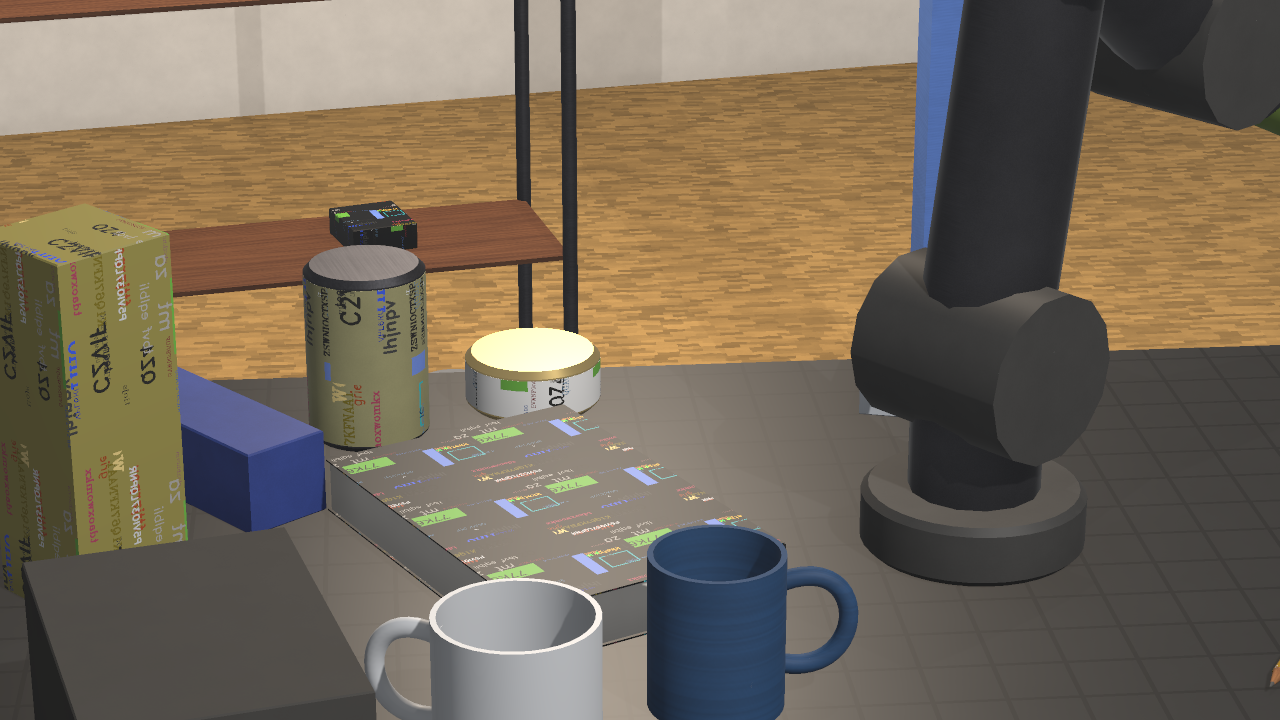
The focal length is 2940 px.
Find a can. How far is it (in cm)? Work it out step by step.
Location: (366, 346)
Endpoints: (363, 245), (369, 448)
Size in pixels = √((369 − 363)² + (448 − 245)²) = 203 px
Actual size ≈ 12.4 cm
Depth = focal length × actual size / size in pixels = 2940 × 12.4 / 203 = 179.6 cm
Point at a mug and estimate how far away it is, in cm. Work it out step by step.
Location: (729, 623)
Endpoints: (647, 622), (857, 622)
Size in pixels = 857 − 647 = 210 px
Actual size ≈ 10.6 cm
Depth = focal length × actual size / size in pixels = 2940 × 10.6 / 210 = 148.4 cm
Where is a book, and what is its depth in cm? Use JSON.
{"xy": [523, 508], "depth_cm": 162.4}
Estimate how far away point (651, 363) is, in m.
3.746
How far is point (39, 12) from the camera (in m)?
2.947
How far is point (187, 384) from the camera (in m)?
1.747
